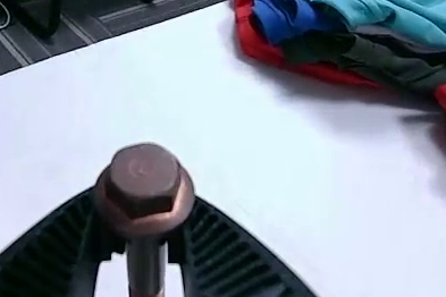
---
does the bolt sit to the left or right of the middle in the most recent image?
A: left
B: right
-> A
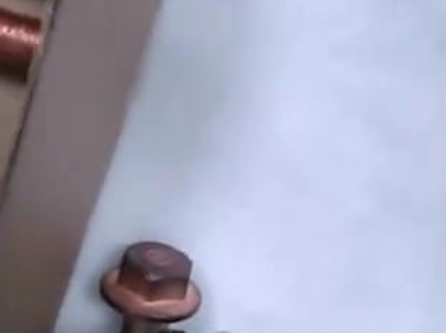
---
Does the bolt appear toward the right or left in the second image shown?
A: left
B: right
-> A
